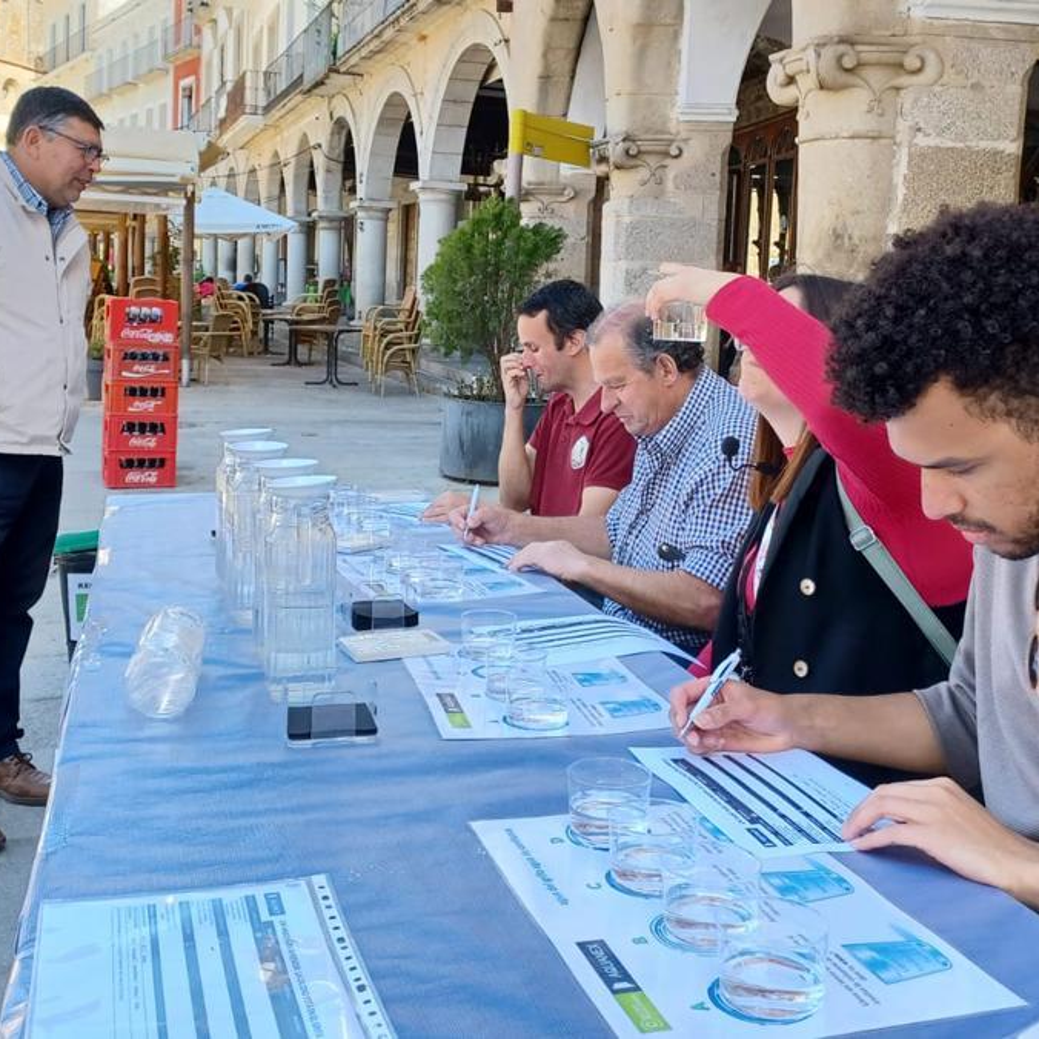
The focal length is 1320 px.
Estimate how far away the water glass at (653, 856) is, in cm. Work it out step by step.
Opposite edges: (653, 805), (653, 897)
Physical size ~ 9.3 cm
Size in pixels = 897 - 805 = 92 px
Depth = focal length * physical size / size in pixels = 1320 * 9.3 / 92 = 133.4 cm
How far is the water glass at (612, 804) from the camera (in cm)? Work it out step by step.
Opposite edges: (605, 756), (605, 850)
Physical size ~ 10.2 cm
Size in pixels = 850 - 756 = 94 px
Depth = focal length * physical size / size in pixels = 1320 * 10.2 / 94 = 143.2 cm
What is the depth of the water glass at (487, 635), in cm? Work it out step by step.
Opposite edges: (460, 635), (514, 635)
Physical size ~ 9.1 cm
Size in pixels = 514 - 460 = 54 px
Depth = focal length * physical size / size in pixels = 1320 * 9.1 / 54 = 222.4 cm
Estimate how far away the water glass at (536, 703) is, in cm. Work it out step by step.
Opposite edges: (538, 665), (538, 732)
Physical size ~ 9.6 cm
Size in pixels = 732 - 665 = 67 px
Depth = focal length * physical size / size in pixels = 1320 * 9.6 / 67 = 189.1 cm
